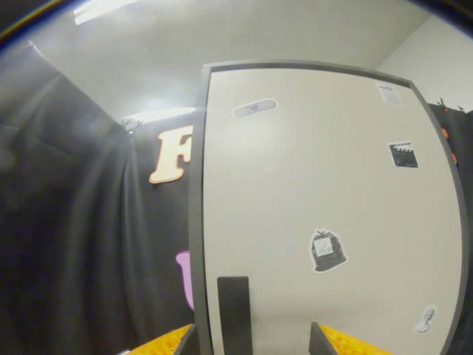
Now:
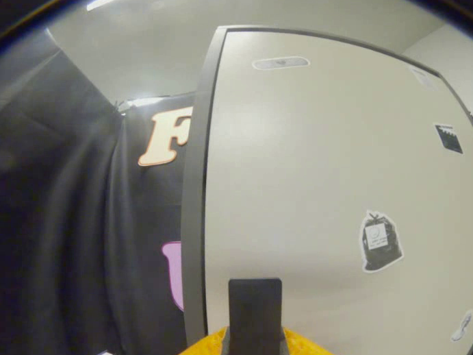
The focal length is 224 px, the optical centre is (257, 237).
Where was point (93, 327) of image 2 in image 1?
[114, 330]
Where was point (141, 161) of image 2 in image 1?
[151, 178]
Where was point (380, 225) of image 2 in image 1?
[326, 239]
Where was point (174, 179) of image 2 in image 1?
[182, 195]
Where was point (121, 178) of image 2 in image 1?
[134, 195]
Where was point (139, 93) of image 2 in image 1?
[144, 112]
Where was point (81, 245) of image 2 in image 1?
[101, 256]
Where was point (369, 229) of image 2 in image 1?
[317, 242]
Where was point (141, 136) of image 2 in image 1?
[149, 154]
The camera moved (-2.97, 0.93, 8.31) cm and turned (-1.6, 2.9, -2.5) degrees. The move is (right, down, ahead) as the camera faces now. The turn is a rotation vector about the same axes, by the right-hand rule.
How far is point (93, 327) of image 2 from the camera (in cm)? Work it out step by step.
In image 1: (114, 330)
Lens distortion: too large to triangulate
Depth by eye ≈ 63.1 cm
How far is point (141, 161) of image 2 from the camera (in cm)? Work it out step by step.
In image 1: (151, 178)
Lens distortion: too large to triangulate
Depth by eye ≈ 79.1 cm
